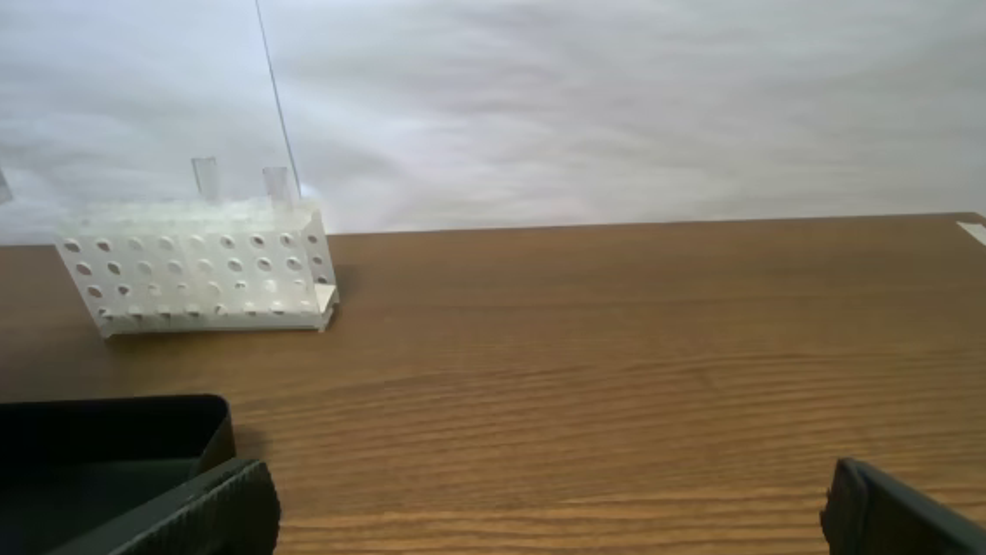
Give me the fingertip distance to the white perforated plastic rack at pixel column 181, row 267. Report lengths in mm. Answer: The Euclidean distance from the gripper fingertips to the white perforated plastic rack is 431 mm.
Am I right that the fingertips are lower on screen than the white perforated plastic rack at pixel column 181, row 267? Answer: Yes.
